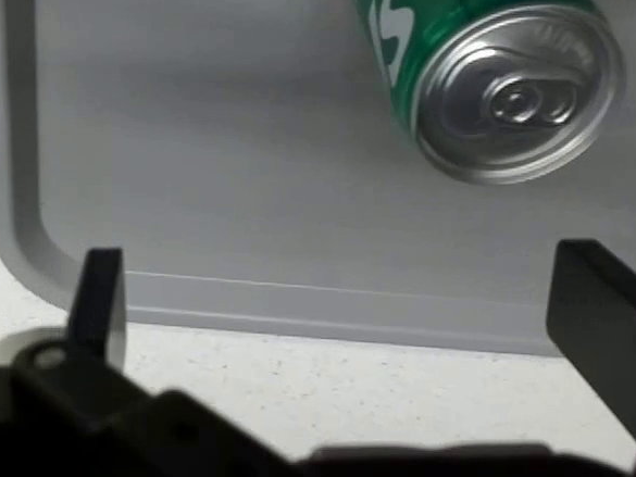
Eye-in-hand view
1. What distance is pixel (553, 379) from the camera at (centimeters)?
47.2 centimeters.
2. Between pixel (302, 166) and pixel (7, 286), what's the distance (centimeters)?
16.3 centimeters.
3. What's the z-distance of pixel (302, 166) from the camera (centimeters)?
35.2 centimeters.
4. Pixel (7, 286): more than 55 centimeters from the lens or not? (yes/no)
No.
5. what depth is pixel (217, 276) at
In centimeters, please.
39.1 centimeters.
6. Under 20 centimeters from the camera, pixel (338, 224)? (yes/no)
No.
